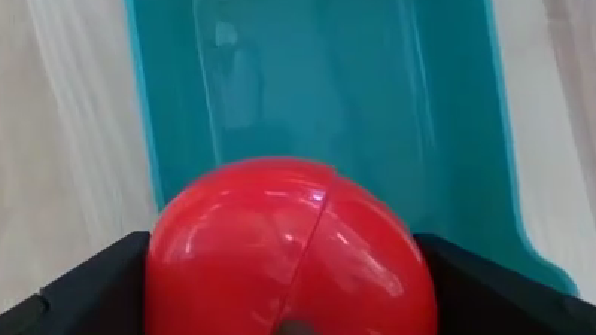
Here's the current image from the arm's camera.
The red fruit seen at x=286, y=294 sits 1.3 inches from the gripper's fingertips.
